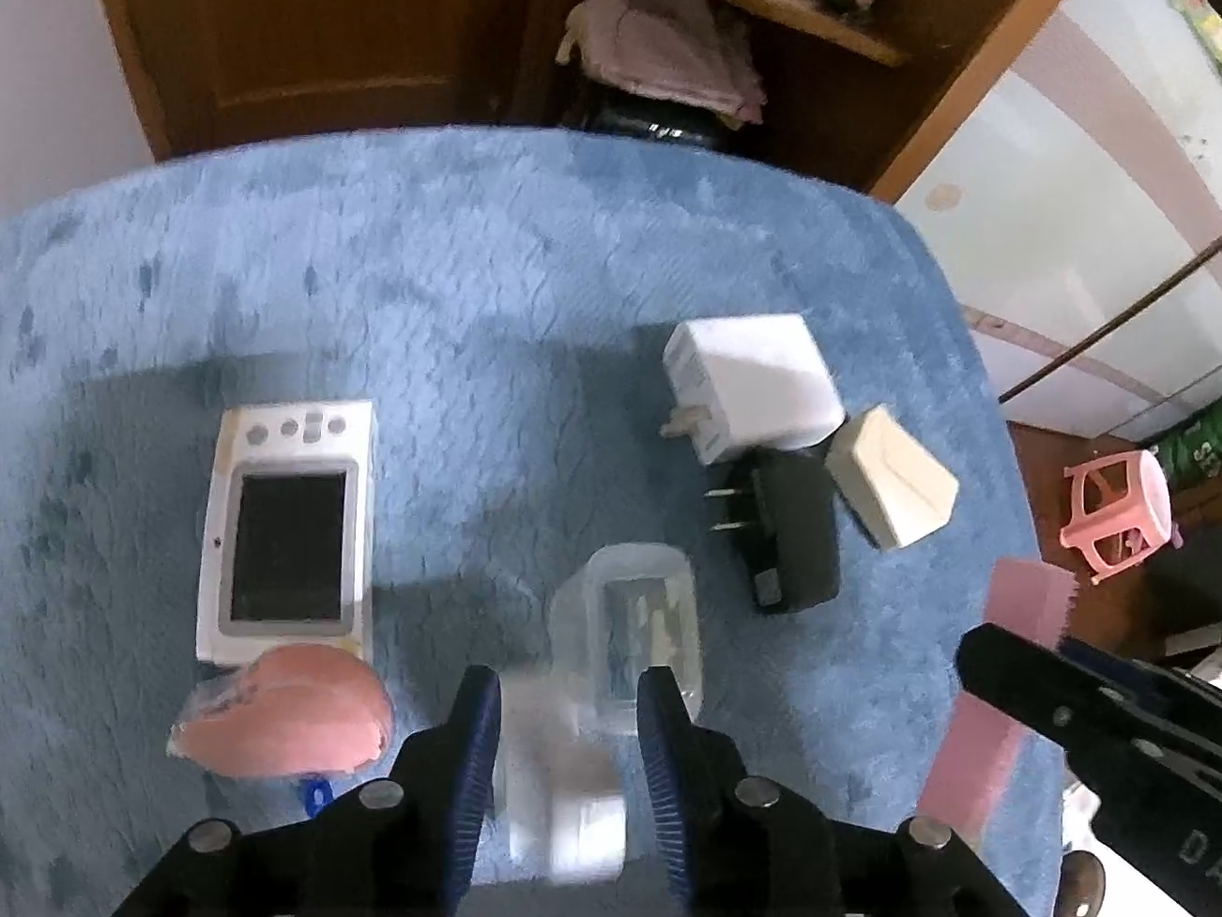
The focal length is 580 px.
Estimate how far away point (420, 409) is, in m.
0.204
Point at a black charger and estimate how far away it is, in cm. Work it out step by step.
Location: (778, 496)
Endpoints: (768, 449), (778, 613)
Size in pixels = √((778 - 768)² + (613 - 449)²) = 164 px
True size ≈ 5.9 cm
Distance = focal length · true size / size in pixels = 580 · 5.9 / 164 = 20.9 cm
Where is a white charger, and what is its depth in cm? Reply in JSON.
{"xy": [752, 382], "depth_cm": 19.9}
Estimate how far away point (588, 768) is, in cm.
13.4
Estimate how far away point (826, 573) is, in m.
0.192
